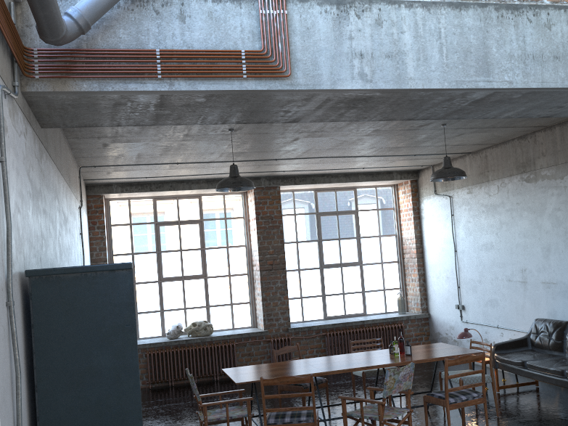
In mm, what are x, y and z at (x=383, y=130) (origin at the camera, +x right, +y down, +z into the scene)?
(1371, -1139, 8885)

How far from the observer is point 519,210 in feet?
34.0

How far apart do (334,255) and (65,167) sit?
7712mm

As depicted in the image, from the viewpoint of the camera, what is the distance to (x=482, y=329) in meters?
11.6

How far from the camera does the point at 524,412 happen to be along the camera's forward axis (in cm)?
829

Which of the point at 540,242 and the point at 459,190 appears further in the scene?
the point at 459,190

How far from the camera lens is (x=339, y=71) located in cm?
464

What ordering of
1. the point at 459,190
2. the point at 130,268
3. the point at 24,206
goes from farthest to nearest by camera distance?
the point at 459,190
the point at 24,206
the point at 130,268

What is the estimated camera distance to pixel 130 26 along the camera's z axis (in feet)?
14.1

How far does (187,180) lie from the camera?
41.3 ft

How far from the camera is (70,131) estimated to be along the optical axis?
24.6ft

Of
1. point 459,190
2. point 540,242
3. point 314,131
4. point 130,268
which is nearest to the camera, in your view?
point 130,268

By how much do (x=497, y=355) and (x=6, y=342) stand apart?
25.8 feet

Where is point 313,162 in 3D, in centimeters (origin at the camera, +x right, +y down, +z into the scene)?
(51, -90, 1142)

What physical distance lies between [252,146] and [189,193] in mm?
4078

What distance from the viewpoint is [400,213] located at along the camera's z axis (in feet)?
47.3

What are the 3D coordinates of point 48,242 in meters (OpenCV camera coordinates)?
(-1.85, 0.23, 5.08)

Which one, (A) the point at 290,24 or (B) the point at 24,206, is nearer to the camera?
(B) the point at 24,206

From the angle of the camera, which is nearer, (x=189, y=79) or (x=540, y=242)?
(x=189, y=79)

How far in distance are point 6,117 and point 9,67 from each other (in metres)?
0.42

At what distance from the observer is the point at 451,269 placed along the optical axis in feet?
41.4

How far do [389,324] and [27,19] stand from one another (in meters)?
10.5

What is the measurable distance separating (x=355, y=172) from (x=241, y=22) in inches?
356
